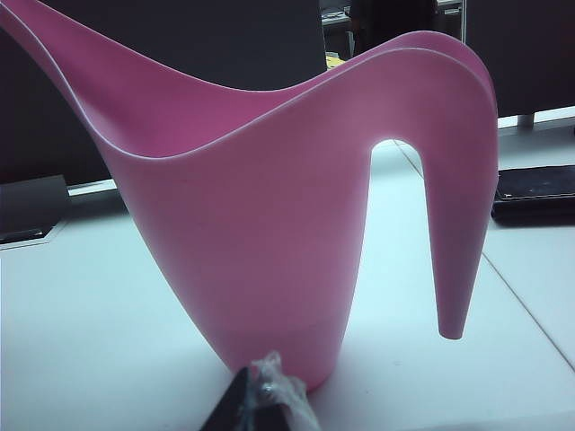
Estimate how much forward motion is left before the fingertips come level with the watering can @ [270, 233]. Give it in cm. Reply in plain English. The watering can @ [270, 233] lies ahead of the gripper tips, along the gripper axis, by 9.2 cm.
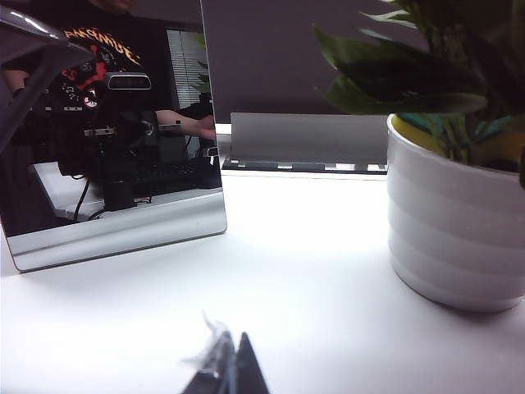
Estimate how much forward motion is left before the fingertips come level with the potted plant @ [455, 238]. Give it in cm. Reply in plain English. The potted plant @ [455, 238] lies ahead of the gripper tips, along the gripper axis, by 15.4 cm.
